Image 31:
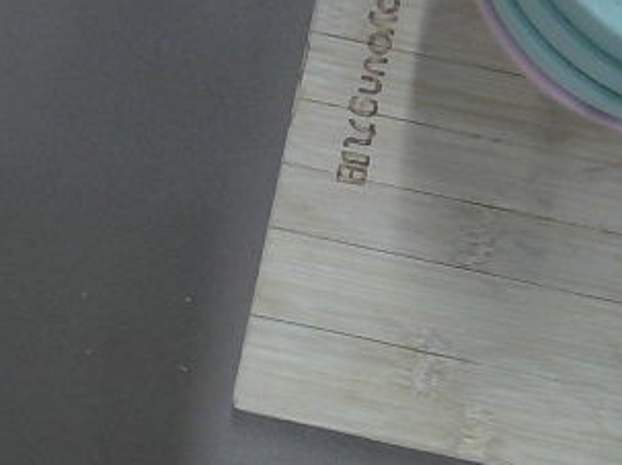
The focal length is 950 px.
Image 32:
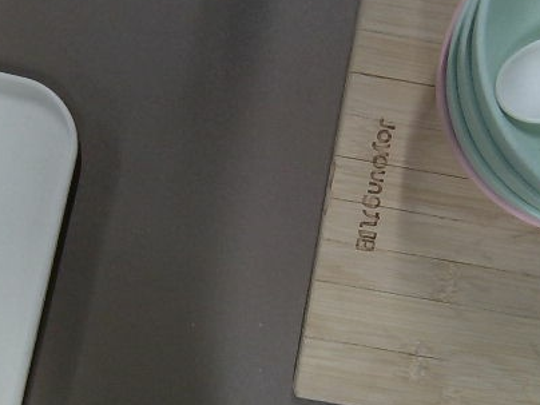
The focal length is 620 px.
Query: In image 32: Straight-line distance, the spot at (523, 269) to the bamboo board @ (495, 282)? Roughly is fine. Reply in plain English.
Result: They're about 17 mm apart.
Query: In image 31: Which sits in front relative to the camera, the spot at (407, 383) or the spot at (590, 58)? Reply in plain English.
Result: The spot at (590, 58) is in front.
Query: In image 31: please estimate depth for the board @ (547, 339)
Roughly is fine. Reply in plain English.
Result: The depth is 322 mm.
